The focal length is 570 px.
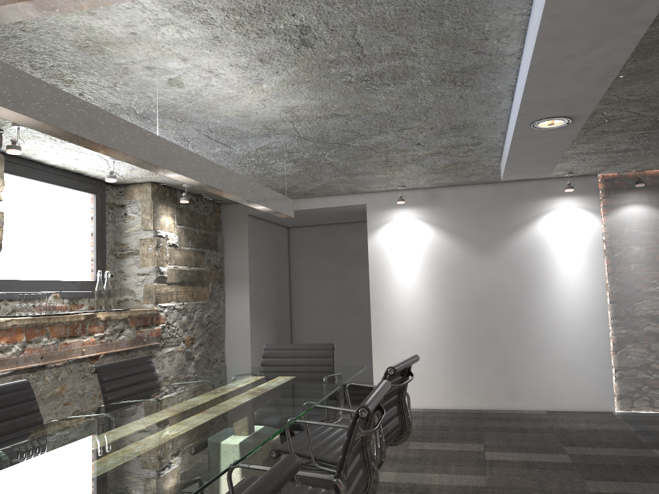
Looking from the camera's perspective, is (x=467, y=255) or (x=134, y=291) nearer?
(x=134, y=291)

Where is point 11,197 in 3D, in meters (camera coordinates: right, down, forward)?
(-2.14, -0.33, 3.84)

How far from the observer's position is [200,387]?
2821 mm

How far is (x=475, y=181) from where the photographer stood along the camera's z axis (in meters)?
5.40

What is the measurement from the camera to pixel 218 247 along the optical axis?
600cm

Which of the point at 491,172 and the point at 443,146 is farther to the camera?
the point at 491,172

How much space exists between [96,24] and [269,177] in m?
2.83

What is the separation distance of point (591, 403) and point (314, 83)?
13.4 feet

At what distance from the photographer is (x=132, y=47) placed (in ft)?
7.42

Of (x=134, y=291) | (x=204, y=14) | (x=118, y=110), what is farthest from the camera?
(x=134, y=291)

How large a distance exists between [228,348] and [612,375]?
3.73 metres

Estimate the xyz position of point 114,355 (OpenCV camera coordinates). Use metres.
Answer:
(-1.57, 0.79, 4.17)

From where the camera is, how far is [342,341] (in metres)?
7.14

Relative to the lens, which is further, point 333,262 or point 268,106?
point 333,262

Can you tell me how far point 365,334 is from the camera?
7.07 metres

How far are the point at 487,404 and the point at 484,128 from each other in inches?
114

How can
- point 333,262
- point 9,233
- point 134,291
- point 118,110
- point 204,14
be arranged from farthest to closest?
point 333,262, point 134,291, point 9,233, point 118,110, point 204,14

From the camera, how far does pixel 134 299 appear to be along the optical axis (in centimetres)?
483

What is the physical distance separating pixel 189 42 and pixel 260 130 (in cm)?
125

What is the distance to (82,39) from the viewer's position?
2179 mm

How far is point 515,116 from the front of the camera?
2.96m

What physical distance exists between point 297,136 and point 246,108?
2.08 feet

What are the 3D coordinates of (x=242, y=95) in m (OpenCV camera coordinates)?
(-0.43, -0.76, 2.85)
